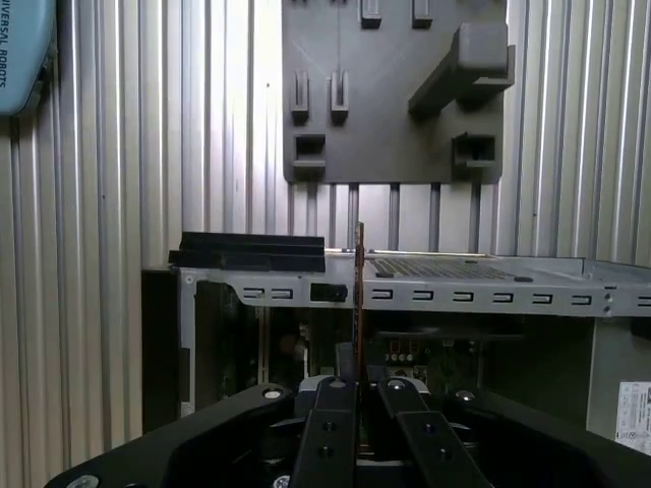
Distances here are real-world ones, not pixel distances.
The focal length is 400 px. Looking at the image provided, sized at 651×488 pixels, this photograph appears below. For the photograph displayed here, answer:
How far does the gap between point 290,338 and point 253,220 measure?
0.379 feet

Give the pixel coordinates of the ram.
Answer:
[358,290]

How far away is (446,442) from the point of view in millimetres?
86

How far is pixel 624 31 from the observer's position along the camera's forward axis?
1.229ft

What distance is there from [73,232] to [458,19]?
41.0 cm

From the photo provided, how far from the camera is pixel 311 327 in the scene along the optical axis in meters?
0.31

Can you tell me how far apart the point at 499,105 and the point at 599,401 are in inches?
10.28

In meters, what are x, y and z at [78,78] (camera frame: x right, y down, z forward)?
(-0.229, -0.157, 0.368)

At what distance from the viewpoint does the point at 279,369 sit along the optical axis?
376 millimetres

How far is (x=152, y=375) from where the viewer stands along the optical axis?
218mm

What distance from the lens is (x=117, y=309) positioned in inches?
15.19

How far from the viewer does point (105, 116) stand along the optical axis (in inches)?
14.57

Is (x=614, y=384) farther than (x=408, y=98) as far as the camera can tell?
No

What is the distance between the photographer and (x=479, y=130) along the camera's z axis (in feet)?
1.22

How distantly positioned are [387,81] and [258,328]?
0.841 ft

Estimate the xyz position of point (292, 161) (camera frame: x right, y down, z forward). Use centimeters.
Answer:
(-2.8, -7.3, 33.5)

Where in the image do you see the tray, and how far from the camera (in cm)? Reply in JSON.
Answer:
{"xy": [387, 92], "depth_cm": 36.8}

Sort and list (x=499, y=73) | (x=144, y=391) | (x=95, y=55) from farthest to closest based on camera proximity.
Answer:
(x=95, y=55) → (x=499, y=73) → (x=144, y=391)

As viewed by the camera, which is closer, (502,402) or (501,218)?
(502,402)
